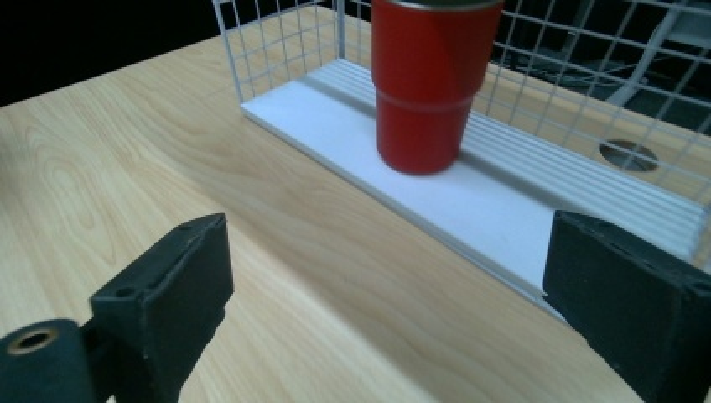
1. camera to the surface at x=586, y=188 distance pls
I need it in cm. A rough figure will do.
I'd say 30 centimetres.
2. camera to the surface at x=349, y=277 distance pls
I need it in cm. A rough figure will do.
I'd say 25 centimetres.
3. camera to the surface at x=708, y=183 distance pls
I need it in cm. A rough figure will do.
I'd say 31 centimetres.
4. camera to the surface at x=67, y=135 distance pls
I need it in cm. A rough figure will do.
I'd say 37 centimetres.
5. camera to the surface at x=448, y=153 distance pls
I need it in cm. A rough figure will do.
I'd say 30 centimetres.
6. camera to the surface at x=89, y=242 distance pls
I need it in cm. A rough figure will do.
I'd say 27 centimetres.
